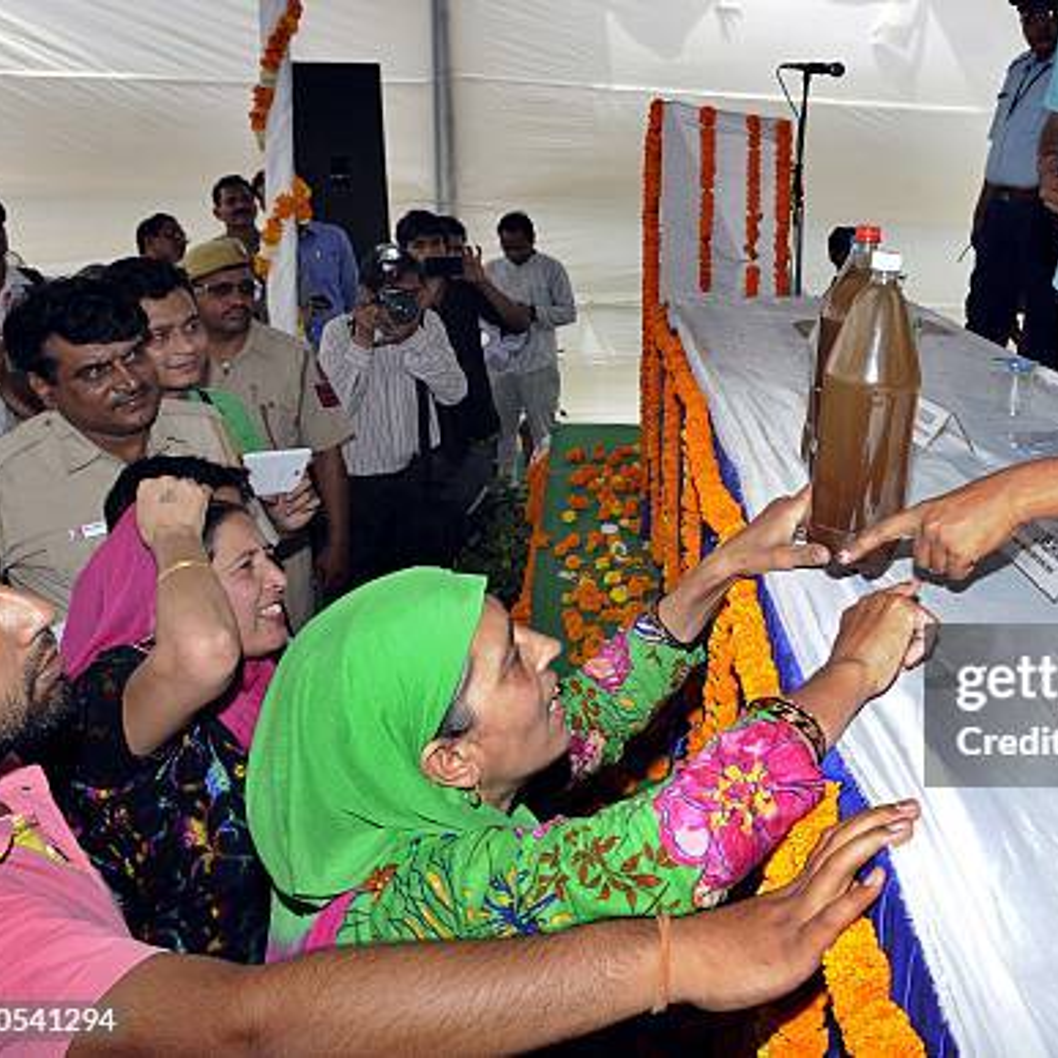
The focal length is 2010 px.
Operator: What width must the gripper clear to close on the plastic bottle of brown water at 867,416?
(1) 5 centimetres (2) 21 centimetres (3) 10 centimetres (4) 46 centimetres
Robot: 3
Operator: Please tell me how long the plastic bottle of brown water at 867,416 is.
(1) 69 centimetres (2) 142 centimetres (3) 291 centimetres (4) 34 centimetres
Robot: 4
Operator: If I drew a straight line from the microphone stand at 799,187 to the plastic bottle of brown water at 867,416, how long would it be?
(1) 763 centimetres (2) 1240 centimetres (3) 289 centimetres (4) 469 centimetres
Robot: 3
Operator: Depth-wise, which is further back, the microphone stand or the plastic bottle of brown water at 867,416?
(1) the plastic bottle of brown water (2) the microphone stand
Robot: 2
